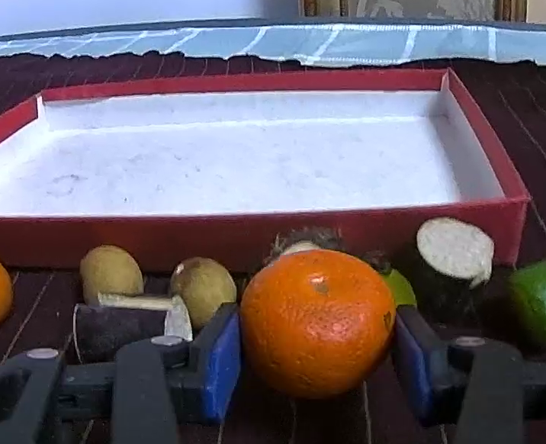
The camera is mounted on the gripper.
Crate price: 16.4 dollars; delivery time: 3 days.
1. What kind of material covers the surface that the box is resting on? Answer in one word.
Cloth
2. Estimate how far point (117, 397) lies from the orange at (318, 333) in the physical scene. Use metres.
0.057 m.
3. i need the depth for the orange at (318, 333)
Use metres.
0.126 m.
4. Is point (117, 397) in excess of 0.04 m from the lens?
Yes.
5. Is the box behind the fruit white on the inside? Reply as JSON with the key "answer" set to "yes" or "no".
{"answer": "yes"}
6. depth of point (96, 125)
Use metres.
0.415 m.
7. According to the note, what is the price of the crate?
16.4 dollars
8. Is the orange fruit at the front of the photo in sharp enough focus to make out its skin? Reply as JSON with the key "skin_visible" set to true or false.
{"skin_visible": true}
